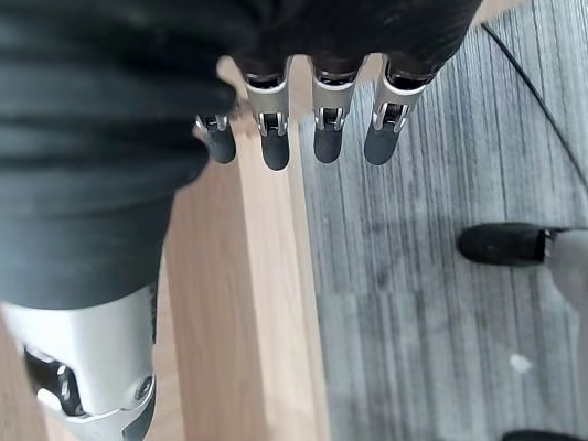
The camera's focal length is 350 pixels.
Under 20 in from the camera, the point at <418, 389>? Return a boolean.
False
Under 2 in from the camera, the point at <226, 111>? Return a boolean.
False
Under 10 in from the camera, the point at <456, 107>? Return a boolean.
False
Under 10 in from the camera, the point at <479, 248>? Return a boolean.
False
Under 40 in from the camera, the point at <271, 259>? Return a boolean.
True
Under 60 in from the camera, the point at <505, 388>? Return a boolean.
True
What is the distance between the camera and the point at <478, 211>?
About 23.3 in
